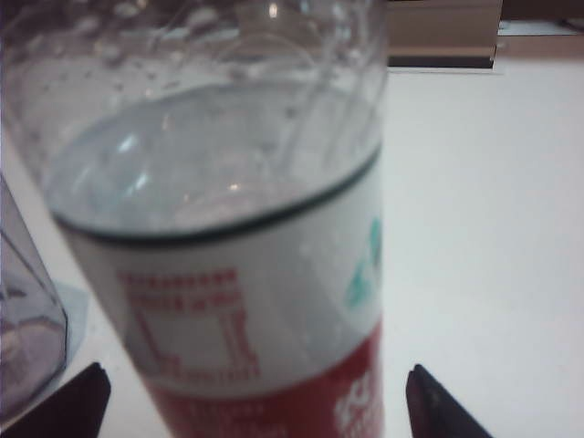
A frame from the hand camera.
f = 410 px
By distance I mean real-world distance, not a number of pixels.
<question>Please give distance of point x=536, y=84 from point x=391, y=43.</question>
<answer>About 8.2 in.</answer>
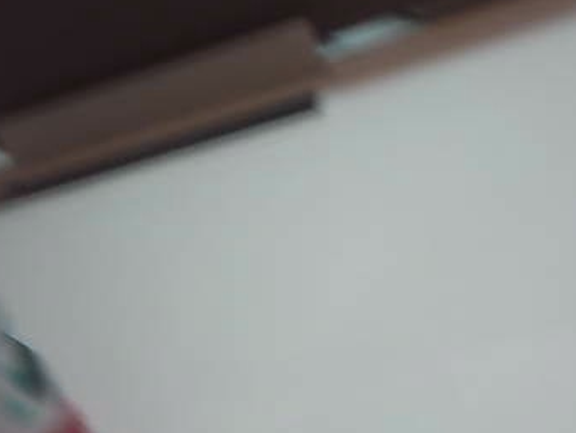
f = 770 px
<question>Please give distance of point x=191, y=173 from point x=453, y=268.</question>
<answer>About 12.6 in.</answer>
